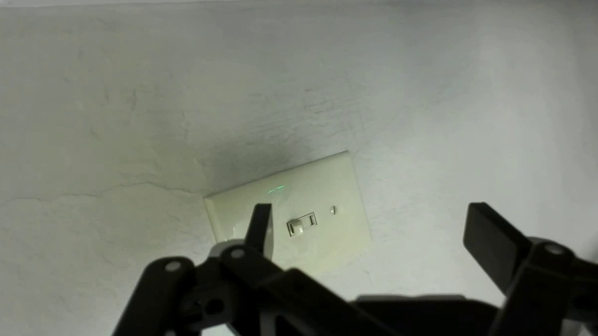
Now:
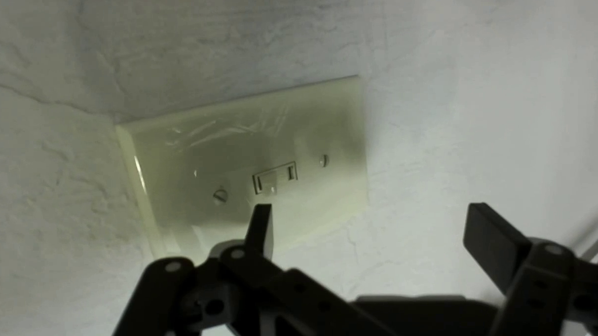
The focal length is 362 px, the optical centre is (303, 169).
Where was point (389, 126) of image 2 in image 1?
[377, 182]
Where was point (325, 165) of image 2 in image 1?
[335, 213]
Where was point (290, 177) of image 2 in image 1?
[312, 223]
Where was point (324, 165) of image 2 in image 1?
[334, 213]
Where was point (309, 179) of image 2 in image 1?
[325, 224]
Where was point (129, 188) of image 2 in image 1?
[213, 237]
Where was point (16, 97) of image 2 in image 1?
[155, 188]
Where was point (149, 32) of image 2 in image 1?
[219, 143]
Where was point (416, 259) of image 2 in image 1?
[423, 285]
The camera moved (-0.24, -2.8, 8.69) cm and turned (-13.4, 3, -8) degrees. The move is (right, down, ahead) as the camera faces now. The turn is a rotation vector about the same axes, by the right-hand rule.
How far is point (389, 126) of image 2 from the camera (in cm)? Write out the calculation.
In image 1: (377, 182)
Lens distortion: small
With the camera's turn undone = (377, 182) rotated by (13.4, -3, 8) degrees = (362, 106)
Shift in x = 362 − 389 = -27 px
Pixels from centre = 362 − 303 = 59 px
Depth = (focal length × move right − pixels from centre × move ahead) ÷ shift = (362 × (-0.24) − 59 × 8.69) ÷ (-27) = (-86.88 − 512.71) ÷ (-27) = -599.59 ÷ (-27) = 22.2 cm
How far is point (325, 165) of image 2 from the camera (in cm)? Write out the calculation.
In image 1: (335, 213)
Lens distortion: small
With the camera's turn undone = (335, 213) rotated by (13.4, -3, 8) degrees = (315, 131)
Shift in y = 131 − 165 = -34 px
Pixels from centre = 131 − 169 = -38 px
Depth = (focal length × move down − pixels from centre × move ahead) ÷ shift = (362 × (-2.8) − (-38) × 8.69) ÷ (-34) = (-1013.6 − (-330.22)) ÷ (-34) = -683.38 ÷ (-34) = 20.1 cm
